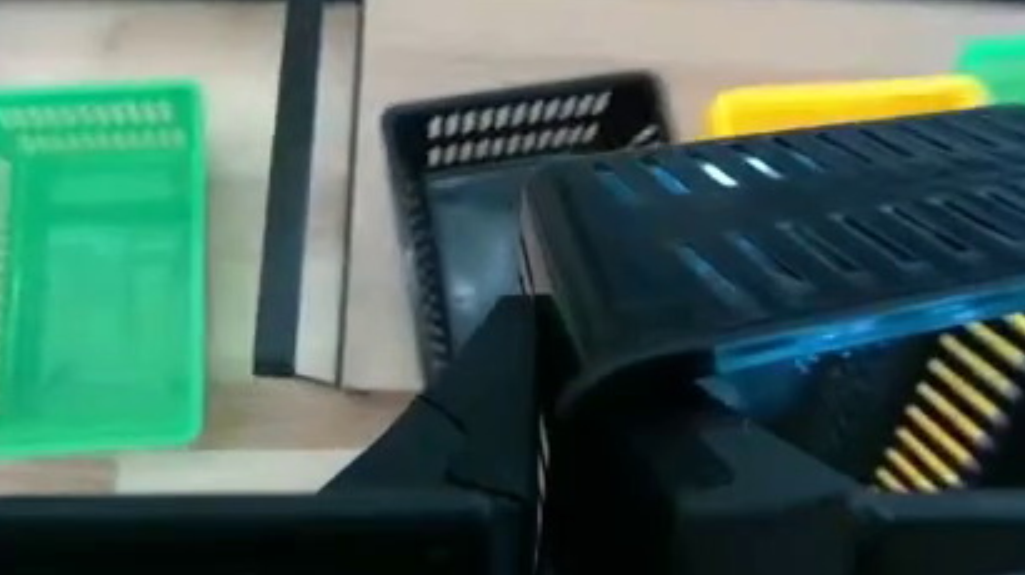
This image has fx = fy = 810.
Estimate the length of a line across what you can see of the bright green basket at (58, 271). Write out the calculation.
Actual size ≈ 15.4 cm
Opposite edges: (52, 88), (52, 453)
Size in pixels = 453 − 88 = 365 px
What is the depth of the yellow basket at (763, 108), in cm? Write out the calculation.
Actual size ≈ 11.3 cm
Opposite edges: (708, 115), (981, 83)
Size in pixels = √((981 − 708)² + (115 − 83)²) = 275 px
Distance from the camera = focal length × actual size / size in pixels = 810 × 11.3 / 275 = 33.3 cm
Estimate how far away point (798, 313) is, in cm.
8.0
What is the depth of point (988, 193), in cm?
10.2
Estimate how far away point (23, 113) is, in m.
0.36
